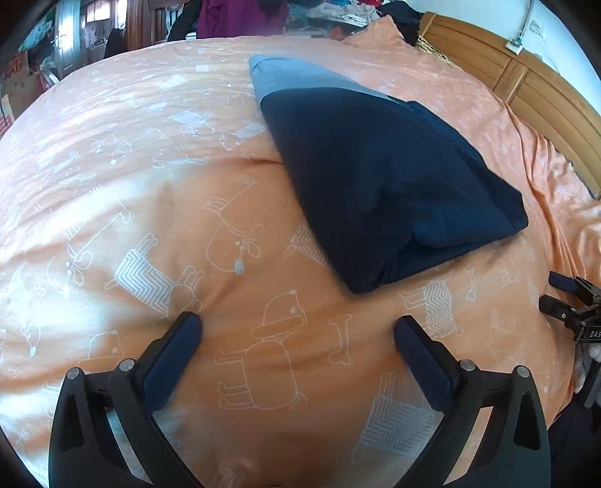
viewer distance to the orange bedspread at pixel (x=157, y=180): 13cm
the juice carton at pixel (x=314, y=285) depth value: No juice carton in this image
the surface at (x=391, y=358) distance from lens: 10cm
